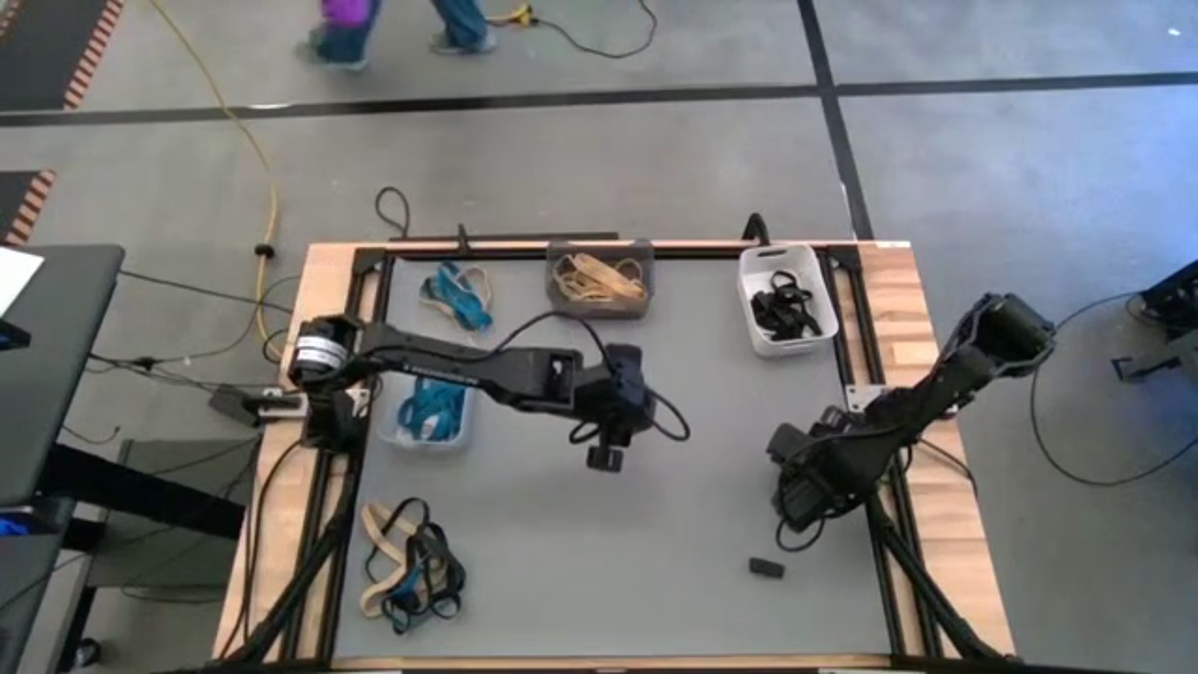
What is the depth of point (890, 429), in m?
0.719
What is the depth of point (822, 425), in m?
0.928
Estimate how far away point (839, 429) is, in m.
0.914
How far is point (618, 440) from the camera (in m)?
0.848
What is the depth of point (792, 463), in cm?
88.8
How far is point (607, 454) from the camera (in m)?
0.838
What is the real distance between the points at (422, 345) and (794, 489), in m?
0.528
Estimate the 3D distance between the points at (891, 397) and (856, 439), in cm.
20.3
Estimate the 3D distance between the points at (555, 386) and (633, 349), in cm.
14.4
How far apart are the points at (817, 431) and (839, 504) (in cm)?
18.1
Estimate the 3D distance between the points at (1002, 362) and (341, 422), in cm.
89.9
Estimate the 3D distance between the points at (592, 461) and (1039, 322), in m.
0.575
